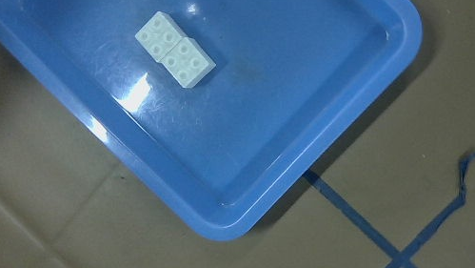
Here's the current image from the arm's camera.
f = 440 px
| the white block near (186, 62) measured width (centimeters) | 3.4 |
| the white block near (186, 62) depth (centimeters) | 38.6 |
